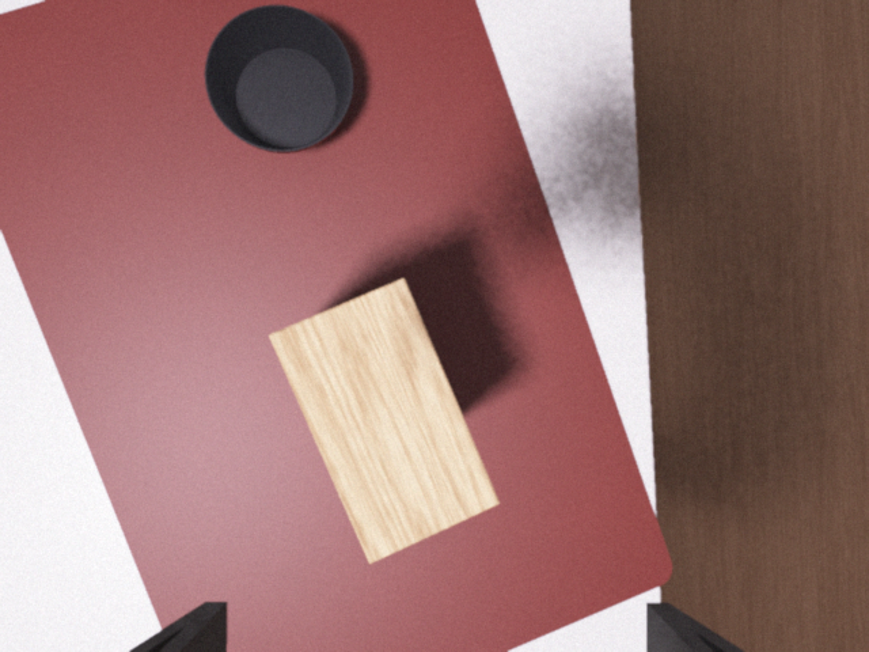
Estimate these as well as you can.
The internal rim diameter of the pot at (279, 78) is 98 millimetres.
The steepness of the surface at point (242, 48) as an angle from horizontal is 69 degrees.
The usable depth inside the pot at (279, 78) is 41 millimetres.
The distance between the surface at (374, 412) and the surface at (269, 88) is 299 millimetres.
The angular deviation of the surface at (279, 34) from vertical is 21 degrees.
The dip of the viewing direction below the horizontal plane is 83 degrees.
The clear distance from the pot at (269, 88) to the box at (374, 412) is 112 millimetres.
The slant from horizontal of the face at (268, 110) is 0 degrees.
